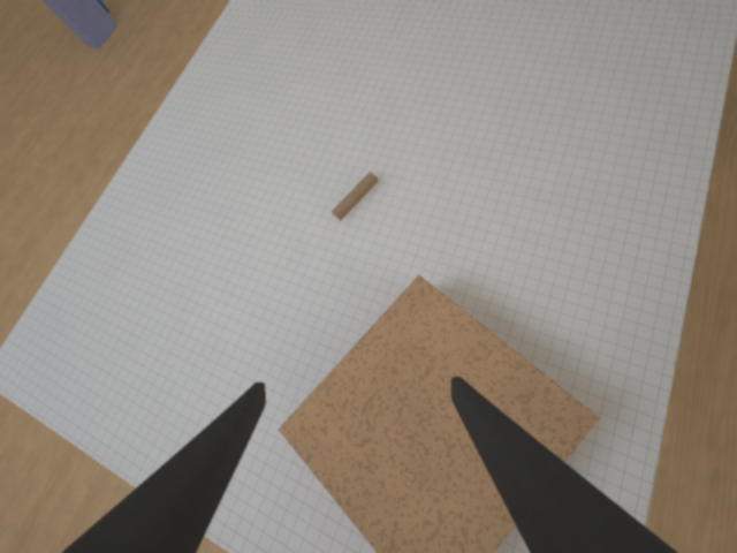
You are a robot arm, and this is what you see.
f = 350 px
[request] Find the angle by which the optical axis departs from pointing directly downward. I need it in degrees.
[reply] 22°
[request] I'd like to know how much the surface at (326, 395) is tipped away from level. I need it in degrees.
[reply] 0°
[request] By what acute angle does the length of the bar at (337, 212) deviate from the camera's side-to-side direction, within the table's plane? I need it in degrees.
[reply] 47°
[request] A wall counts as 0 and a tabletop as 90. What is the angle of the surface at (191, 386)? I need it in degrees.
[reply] 90°
